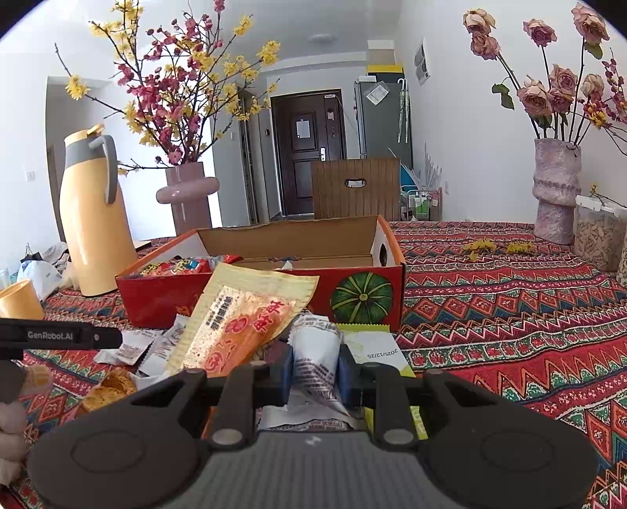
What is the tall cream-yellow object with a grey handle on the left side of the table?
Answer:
It is a jug or thermos-style pitcher.
Okay, the surface at (192, 243) versus the lime-green-edged white packet at (372, 352): which one's closer to the camera? Reply in plain English.
Answer:
When the surface at (192, 243) and the lime-green-edged white packet at (372, 352) are compared by distance to the camera, the closer is the lime-green-edged white packet at (372, 352).
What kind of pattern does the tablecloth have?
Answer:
It has rows of colorful geometric shapes, such as zigzags, triangles and diamonds, on a mostly red background.
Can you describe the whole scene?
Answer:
A black gripper is held over a table covered with a colorful cloth, where snack packets lie in front of an open red cardboard box. Vases of flowers and a yellowish jug stand around the box. Behind the table is a white-walled room with a dark door and a grey refrigerator-like cabinet.
